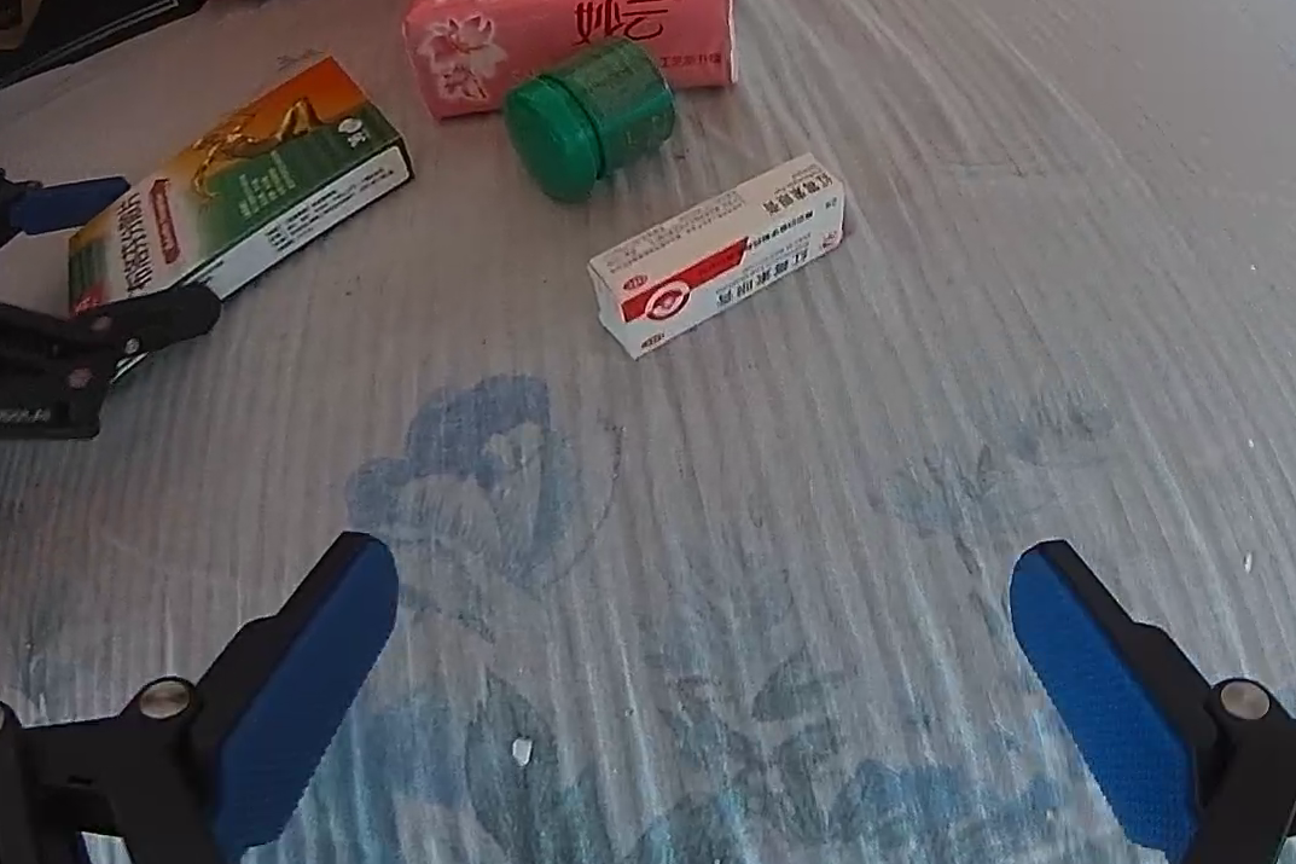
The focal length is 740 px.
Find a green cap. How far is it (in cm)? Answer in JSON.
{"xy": [553, 134], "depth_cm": 20.8}
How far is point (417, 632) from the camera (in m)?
0.159
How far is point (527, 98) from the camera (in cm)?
20.9
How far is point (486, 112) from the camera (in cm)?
26.7
